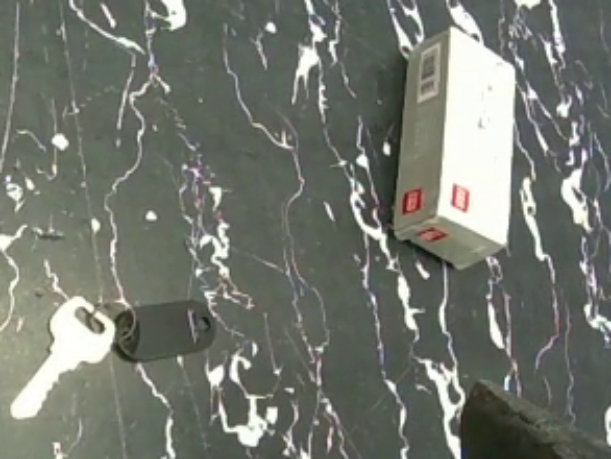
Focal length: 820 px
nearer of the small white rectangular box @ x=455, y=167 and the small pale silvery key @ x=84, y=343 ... The small pale silvery key.
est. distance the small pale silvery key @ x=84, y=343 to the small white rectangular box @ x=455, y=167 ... 21.2 cm.
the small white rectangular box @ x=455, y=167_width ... 6.1 cm.
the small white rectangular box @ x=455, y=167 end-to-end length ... 12.1 cm.
